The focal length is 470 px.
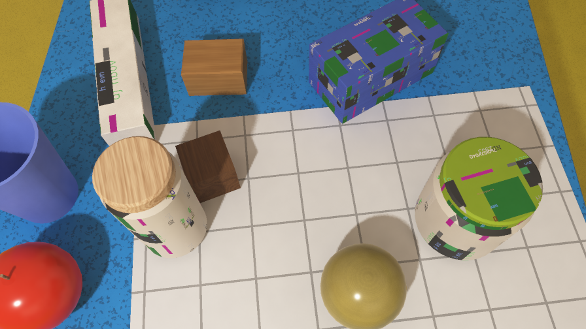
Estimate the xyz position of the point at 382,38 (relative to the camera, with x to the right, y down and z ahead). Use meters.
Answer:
(0.091, -0.129, 0.478)

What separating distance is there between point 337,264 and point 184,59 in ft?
0.911

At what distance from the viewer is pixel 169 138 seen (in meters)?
0.508

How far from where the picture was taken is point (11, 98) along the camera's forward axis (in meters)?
1.321

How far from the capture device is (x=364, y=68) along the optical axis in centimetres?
46.2

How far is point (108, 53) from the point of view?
1.668 feet

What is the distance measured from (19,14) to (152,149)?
142.2 centimetres

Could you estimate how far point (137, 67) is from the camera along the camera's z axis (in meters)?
0.499

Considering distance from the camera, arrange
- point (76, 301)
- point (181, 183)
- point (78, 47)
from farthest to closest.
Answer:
point (78, 47)
point (76, 301)
point (181, 183)

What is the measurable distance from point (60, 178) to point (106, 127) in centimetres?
6.6

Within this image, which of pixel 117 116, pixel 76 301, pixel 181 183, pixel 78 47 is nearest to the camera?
pixel 181 183

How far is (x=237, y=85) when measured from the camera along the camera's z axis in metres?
0.518

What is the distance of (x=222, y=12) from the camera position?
1.940 feet

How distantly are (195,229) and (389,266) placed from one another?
17.3cm

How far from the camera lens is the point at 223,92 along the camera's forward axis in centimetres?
52.8

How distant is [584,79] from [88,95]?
1316 millimetres

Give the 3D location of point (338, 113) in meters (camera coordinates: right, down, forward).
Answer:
(0.049, -0.055, 0.505)

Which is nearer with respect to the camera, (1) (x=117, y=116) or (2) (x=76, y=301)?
(2) (x=76, y=301)

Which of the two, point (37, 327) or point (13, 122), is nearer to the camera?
point (37, 327)

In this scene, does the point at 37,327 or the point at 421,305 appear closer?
the point at 37,327

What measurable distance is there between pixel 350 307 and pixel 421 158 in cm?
19.4

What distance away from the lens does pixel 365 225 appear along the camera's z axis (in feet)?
1.509

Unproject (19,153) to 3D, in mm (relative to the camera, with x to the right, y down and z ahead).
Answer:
(-269, -11, 459)
